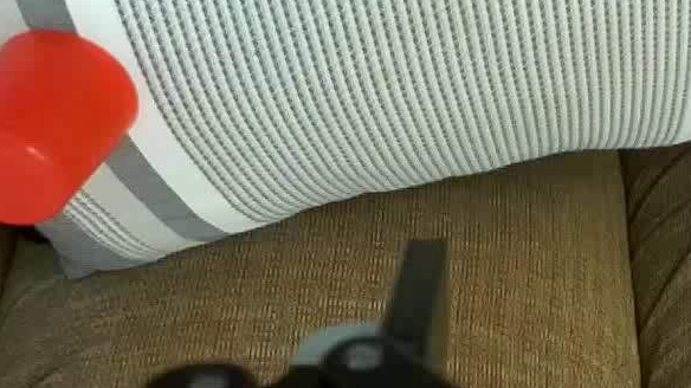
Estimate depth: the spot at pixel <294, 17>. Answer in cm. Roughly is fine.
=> Its depth is about 48 cm.
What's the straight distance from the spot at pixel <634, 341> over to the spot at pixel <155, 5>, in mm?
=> It's about 475 mm.
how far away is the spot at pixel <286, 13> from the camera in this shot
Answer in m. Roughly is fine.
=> Close to 0.48 m.
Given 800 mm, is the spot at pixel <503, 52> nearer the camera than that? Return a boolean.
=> true
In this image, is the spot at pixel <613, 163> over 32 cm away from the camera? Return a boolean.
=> true
